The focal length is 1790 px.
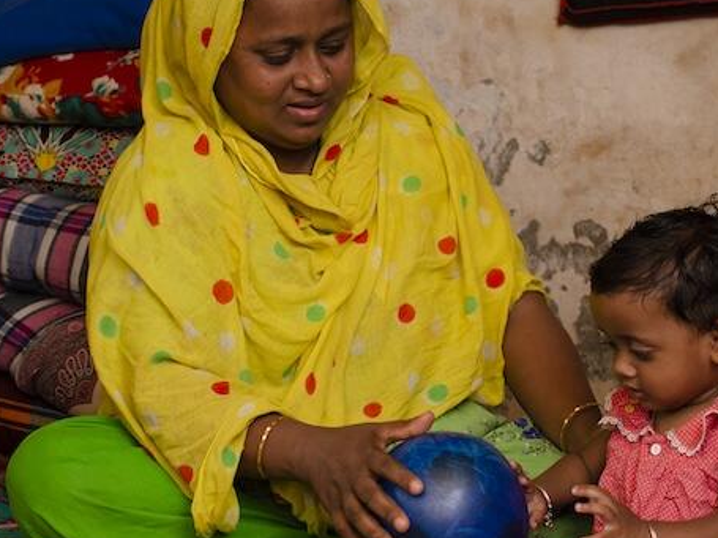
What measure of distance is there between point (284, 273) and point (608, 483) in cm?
70

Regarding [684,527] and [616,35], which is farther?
[616,35]

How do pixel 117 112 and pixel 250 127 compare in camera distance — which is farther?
pixel 117 112

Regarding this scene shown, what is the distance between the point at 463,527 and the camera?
2.69 meters

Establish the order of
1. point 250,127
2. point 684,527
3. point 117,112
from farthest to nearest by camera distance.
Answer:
point 117,112 > point 250,127 > point 684,527

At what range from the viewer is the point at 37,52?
14.9 ft

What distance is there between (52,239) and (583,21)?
4.67 feet

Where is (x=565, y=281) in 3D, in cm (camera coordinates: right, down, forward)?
(54, 3, 464)

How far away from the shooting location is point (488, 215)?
3.46m

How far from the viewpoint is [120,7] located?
439cm

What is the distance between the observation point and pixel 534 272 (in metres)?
4.67

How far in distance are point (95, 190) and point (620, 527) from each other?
2.09m

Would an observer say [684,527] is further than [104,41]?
No

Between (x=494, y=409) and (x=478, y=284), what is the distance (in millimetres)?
631

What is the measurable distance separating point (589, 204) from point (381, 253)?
1.42 meters

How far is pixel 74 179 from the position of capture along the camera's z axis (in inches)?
174

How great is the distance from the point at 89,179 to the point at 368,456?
1.84 m

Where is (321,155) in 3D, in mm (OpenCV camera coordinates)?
(-71, -212, 3338)

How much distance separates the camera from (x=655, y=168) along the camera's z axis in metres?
4.47

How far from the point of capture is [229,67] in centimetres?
322

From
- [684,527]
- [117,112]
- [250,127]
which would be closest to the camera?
[684,527]

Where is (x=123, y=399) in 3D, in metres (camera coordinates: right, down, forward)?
(-0.41, 0.23, 3.12)

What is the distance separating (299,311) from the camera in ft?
10.6
